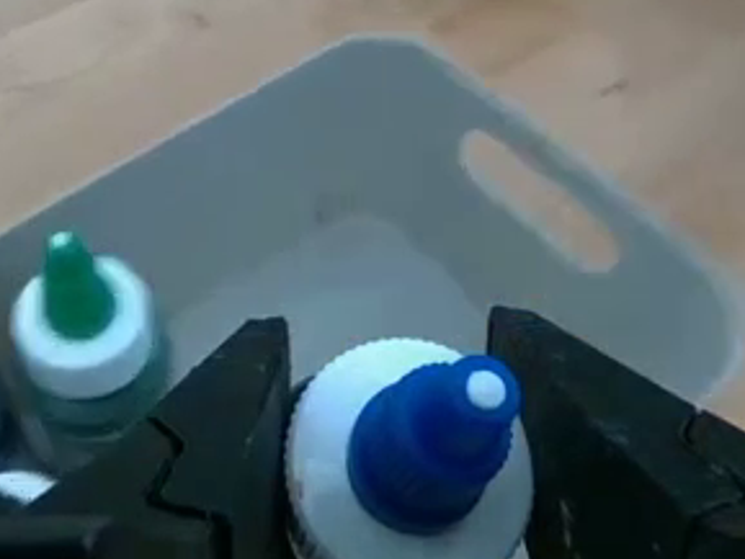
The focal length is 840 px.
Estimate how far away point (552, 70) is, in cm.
36.4
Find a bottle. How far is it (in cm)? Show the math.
Pixel: (88, 343)
Edges: (21, 358), (163, 335)
Size in pixels = √((163 − 21)² + (358 − 335)²) = 144 px
Physical size ≈ 2.8 cm
Depth = focal length × physical size ÷ size in pixels = 840 × 2.8 ÷ 144 = 16.3 cm
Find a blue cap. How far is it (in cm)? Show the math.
Pixel: (434, 426)
Edges: (376, 395), (491, 479)
Size in pixels = √((491 − 376)² + (479 − 395)²) = 142 px
Physical size ≈ 1.2 cm
Depth = focal length × physical size ÷ size in pixels = 840 × 1.2 ÷ 142 = 7.1 cm
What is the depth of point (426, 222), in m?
0.285
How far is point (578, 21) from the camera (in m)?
0.387
